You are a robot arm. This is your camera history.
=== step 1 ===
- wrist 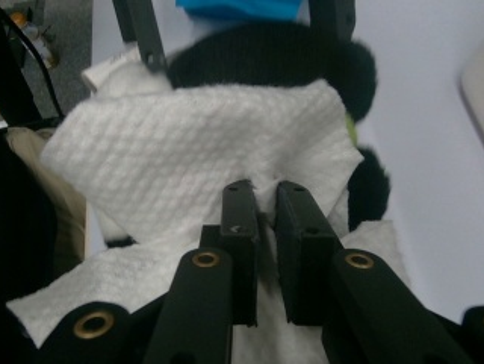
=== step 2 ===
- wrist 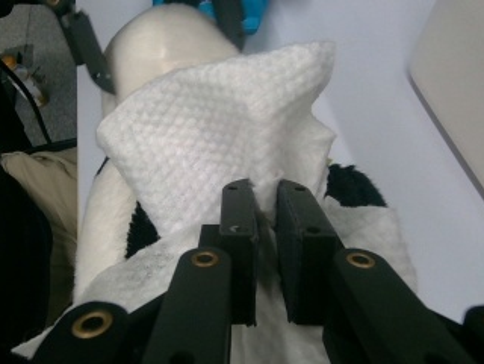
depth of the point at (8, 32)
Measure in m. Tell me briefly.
About 1.420 m.
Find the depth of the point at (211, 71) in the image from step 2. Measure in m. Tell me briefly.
0.114 m or so.
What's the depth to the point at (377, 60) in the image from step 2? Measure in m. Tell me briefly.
About 0.341 m.
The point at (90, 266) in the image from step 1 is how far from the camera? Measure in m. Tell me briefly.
Looks like 0.123 m.
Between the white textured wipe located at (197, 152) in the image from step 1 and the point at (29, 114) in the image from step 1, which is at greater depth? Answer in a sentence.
I think the point at (29, 114) in the image from step 1.
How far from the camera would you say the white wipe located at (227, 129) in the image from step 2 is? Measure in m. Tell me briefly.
That's 0.117 m.
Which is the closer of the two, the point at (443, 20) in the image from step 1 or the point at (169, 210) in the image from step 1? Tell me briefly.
the point at (169, 210) in the image from step 1
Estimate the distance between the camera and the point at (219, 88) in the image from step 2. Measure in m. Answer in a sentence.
The point at (219, 88) in the image from step 2 sits about 0.114 m away.
